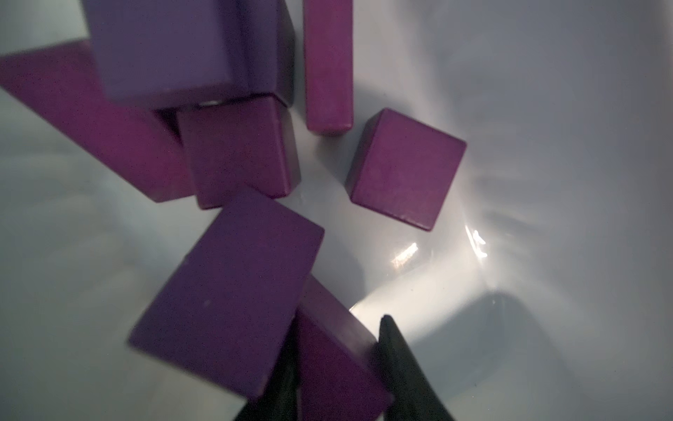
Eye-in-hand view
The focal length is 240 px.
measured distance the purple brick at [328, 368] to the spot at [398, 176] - 2.3 in
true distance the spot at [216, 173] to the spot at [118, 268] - 2.3 in
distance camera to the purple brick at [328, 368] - 2.8 in
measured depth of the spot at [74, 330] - 2.8 in
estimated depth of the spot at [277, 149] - 2.8 in
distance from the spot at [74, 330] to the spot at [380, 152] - 4.1 in
